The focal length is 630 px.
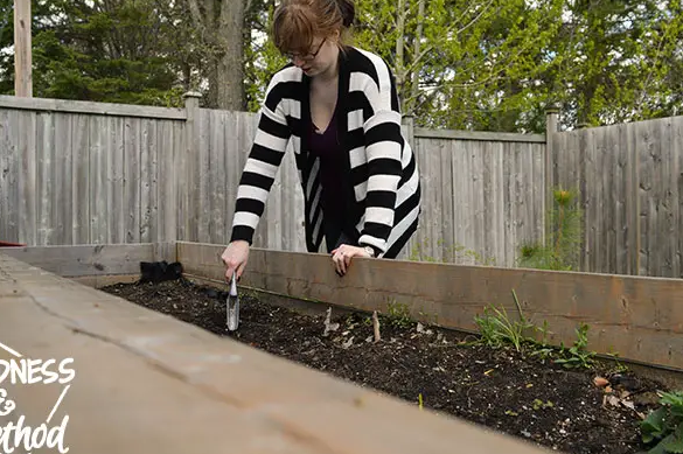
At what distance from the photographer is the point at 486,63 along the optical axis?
287 inches

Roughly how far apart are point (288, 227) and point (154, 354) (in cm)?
513

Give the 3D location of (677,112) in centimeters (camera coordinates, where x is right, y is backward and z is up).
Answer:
(547, -1022, 186)

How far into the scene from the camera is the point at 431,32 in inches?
251

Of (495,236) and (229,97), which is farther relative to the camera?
(229,97)

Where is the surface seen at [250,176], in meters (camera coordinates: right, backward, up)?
(-0.35, -2.42, 0.19)

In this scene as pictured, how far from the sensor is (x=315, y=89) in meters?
2.32

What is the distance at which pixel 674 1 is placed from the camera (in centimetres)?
808

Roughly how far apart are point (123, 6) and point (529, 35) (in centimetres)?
805

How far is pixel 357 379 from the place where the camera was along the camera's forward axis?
5.40ft

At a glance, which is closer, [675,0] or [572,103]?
[675,0]

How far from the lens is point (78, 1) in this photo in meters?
11.7

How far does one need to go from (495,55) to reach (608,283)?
612 cm

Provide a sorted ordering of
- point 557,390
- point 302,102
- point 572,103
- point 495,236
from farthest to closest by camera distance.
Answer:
point 572,103 → point 495,236 → point 302,102 → point 557,390

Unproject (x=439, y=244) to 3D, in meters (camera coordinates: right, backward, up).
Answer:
(0.98, -6.31, -0.17)

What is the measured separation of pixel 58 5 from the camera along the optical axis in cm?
1126

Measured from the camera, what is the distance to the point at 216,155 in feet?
17.2

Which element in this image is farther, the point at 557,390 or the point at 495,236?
the point at 495,236

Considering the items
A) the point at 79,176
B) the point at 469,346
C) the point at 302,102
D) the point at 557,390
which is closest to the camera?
the point at 557,390

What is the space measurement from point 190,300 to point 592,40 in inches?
331

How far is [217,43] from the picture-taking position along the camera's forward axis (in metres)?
9.16

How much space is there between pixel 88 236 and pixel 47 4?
850 centimetres

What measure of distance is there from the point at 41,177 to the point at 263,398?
470 cm
